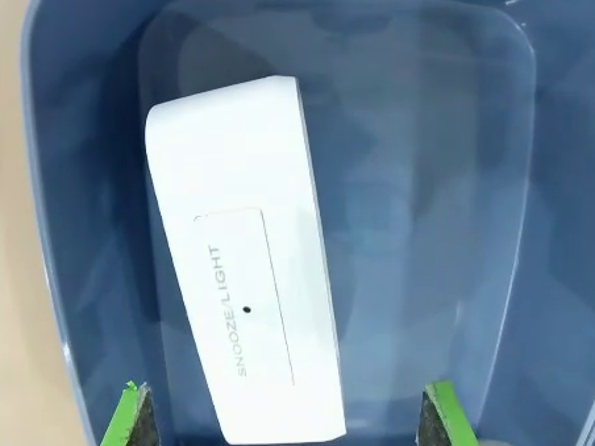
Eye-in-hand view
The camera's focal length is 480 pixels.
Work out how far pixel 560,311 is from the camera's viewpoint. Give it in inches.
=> 7.2 inches.
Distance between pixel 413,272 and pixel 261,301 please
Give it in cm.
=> 10.8 centimeters.
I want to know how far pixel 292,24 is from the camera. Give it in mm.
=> 193 millimeters.
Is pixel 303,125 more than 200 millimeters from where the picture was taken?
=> No.
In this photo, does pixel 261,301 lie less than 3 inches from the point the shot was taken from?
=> No.
